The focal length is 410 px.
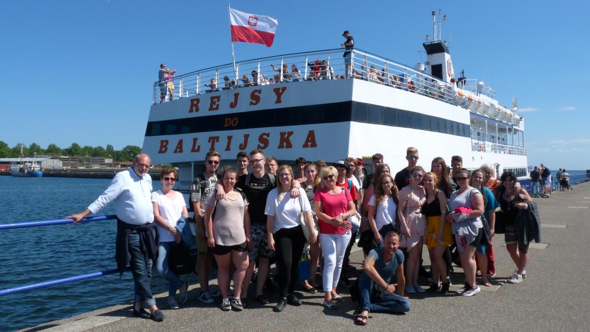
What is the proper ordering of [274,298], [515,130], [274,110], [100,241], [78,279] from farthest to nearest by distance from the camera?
1. [515,130]
2. [100,241]
3. [274,110]
4. [274,298]
5. [78,279]

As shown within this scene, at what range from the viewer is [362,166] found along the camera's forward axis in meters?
7.45

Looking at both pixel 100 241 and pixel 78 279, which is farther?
pixel 100 241

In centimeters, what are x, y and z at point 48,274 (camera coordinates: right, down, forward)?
(-654, 289, 1088)

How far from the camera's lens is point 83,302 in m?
8.81

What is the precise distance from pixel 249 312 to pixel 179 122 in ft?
37.0

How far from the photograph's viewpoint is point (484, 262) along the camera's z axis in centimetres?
578

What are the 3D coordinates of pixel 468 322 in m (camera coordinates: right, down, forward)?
(1.88, 1.69, 4.44)

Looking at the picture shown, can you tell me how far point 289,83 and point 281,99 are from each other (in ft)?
1.84

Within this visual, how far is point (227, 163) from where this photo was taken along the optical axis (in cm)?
1440

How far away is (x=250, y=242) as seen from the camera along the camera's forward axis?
5.04 m

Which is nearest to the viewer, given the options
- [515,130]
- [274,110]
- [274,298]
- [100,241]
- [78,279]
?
[78,279]

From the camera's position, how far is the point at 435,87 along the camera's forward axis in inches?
673

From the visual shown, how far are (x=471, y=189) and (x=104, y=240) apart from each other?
14.4 metres

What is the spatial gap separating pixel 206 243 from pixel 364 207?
2292mm

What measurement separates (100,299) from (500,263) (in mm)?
8121

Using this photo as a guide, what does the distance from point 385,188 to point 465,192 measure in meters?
1.08

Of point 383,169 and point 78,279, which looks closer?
point 78,279

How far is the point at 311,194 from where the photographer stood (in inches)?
237

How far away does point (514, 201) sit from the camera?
6012 millimetres

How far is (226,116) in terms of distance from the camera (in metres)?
13.9

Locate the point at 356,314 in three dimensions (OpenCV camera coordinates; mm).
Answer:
(680, 1639, 4520)

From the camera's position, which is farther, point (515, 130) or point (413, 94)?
point (515, 130)
